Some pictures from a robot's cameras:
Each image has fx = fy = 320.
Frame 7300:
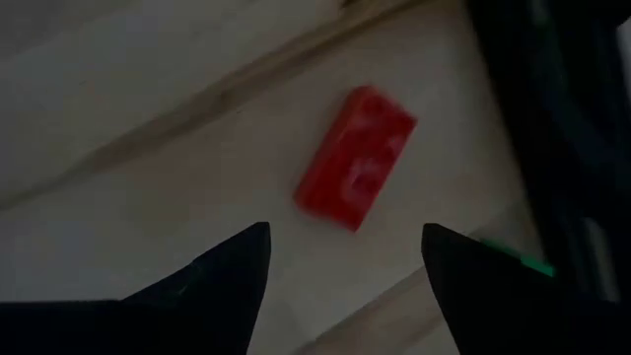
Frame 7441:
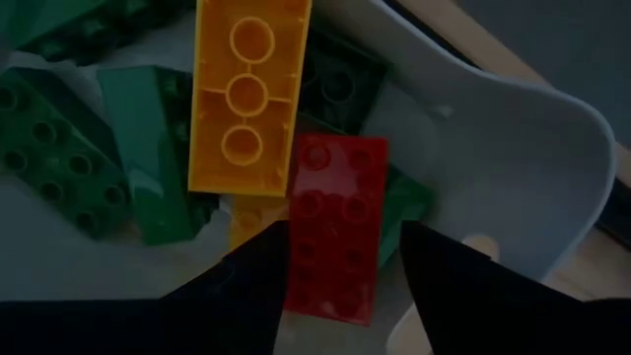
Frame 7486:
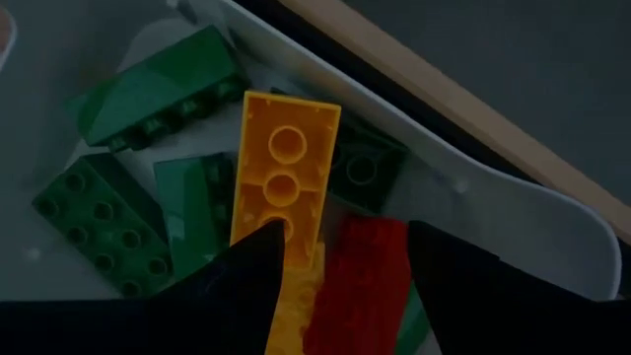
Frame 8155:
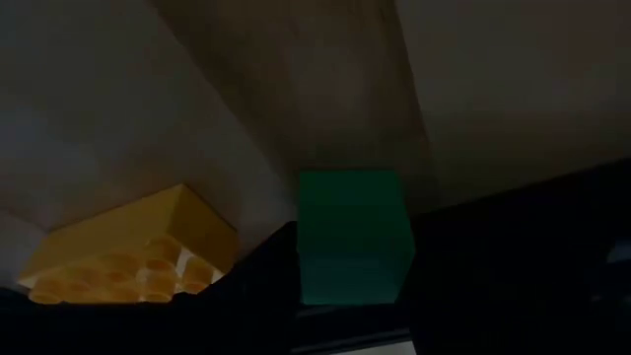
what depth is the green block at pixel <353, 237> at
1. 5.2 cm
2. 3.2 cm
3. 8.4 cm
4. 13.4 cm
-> 3
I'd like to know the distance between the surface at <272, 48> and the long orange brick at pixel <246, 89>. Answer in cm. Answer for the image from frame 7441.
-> 1.5 cm
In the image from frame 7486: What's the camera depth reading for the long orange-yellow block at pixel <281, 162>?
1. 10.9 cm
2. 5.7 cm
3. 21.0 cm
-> 1
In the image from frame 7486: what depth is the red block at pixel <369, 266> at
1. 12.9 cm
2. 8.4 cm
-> 1
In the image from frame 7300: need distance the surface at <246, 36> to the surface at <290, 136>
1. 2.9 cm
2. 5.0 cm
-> 2
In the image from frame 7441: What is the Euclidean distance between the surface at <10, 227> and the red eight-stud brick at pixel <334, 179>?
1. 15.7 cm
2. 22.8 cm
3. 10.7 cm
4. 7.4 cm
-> 1
